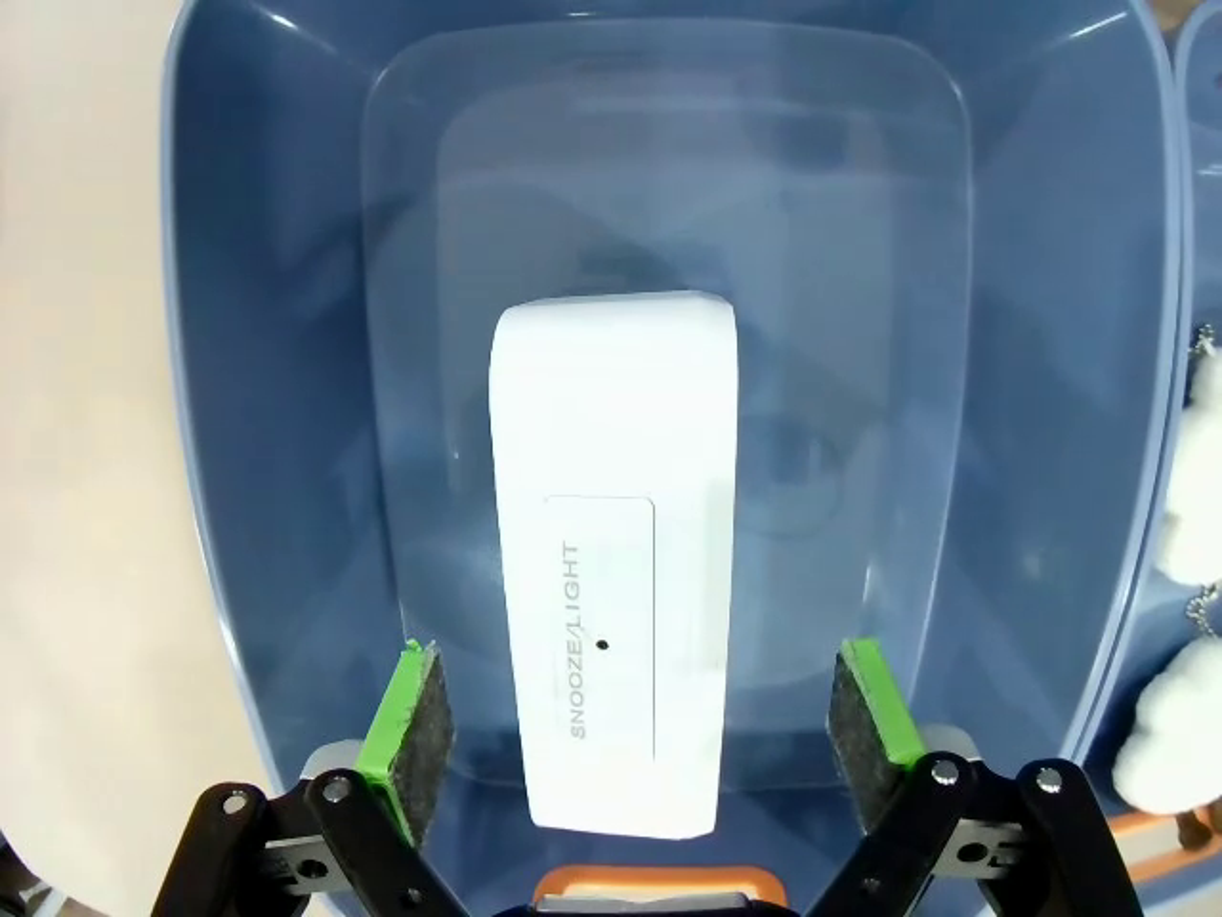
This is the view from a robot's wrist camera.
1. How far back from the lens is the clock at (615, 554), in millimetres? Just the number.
133
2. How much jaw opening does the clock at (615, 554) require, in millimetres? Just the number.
45
